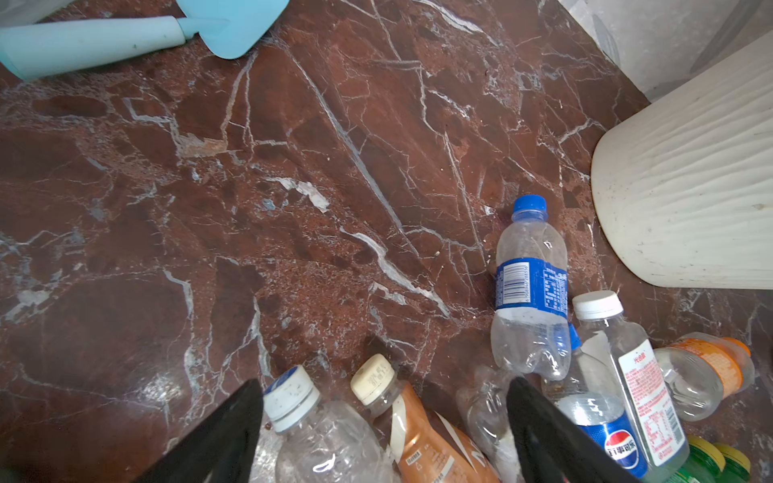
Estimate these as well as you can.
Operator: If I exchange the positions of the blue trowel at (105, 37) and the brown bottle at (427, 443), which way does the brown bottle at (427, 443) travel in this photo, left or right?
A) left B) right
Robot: A
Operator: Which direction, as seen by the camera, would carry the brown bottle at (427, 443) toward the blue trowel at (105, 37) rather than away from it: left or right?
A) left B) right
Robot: A
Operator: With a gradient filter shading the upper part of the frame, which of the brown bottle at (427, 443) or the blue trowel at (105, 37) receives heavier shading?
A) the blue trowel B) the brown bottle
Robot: A
